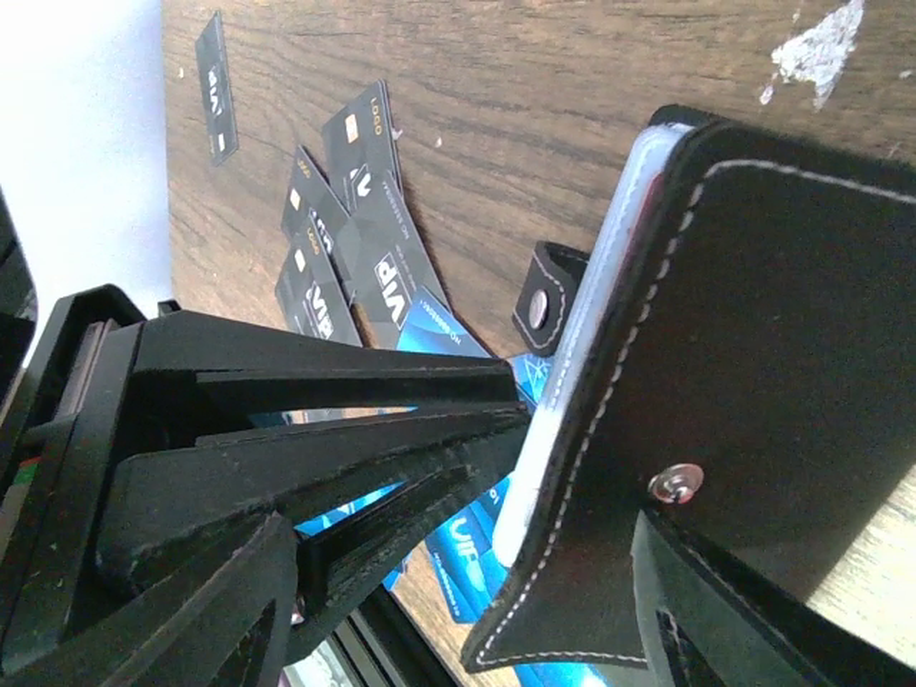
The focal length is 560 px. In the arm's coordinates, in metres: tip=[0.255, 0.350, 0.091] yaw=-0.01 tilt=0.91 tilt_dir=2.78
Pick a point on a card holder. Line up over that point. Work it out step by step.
Card holder: at (752, 357)
Spot straight below the gripper: (504, 528)
Offset right in the image ≈ 0.031 m
Offset up in the image ≈ 0.032 m
Image right, in the arm's axes = (cos(yaw), sin(yaw)) = (cos(-0.01), sin(-0.01)) = (1.000, -0.010)
Image up, in the arm's axes = (-sin(yaw), cos(yaw)) = (0.010, 1.000)
Move = offset right × image right + offset up × image up = 0.031 × (1.000, -0.010) + 0.032 × (0.010, 1.000) = (0.031, 0.032) m
Goal = tip + move = (0.255, 0.350) + (0.031, 0.032) = (0.286, 0.382) m
Length of the move = √(0.031² + 0.032²) = 0.045 m
Lined up already (within 0.02 m)? 0.045 ≥ 0.02, so no
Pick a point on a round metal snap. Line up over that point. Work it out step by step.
Round metal snap: at (676, 485)
Spot straight below the gripper: (504, 528)
Offset right in the image ≈ 0.022 m
Offset up in the image ≈ 0.010 m
Image right, in the arm's axes = (cos(yaw), sin(yaw)) = (cos(-0.01), sin(-0.01)) = (1.000, -0.010)
Image up, in the arm's axes = (-sin(yaw), cos(yaw)) = (0.010, 1.000)
Move = offset right × image right + offset up × image up = 0.022 × (1.000, -0.010) + 0.010 × (0.010, 1.000) = (0.022, 0.010) m
Goal = tip + move = (0.255, 0.350) + (0.022, 0.010) = (0.277, 0.360) m
Length of the move = √(0.022² + 0.010²) = 0.024 m
Lined up already (within 0.02 m)? 0.024 ≥ 0.02, so no
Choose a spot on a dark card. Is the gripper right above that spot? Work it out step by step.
Dark card: at (361, 150)
Spot straight below the gripper: (504, 528)
Offset right in the image ≈ -0.154 m
Offset up in the image ≈ 0.092 m
Image right, in the arm's axes = (cos(yaw), sin(yaw)) = (cos(-0.01), sin(-0.01)) = (1.000, -0.010)
Image up, in the arm's axes = (-sin(yaw), cos(yaw)) = (0.010, 1.000)
Move = offset right × image right + offset up × image up = -0.154 × (1.000, -0.010) + 0.092 × (0.010, 1.000) = (-0.153, 0.094) m
Goal = tip + move = (0.255, 0.350) + (-0.153, 0.094) = (0.102, 0.444) m
Length of the move = √((-0.153)² + 0.094²) = 0.180 m
Lined up (within 0.02 m)? 0.180 ≥ 0.02, so no
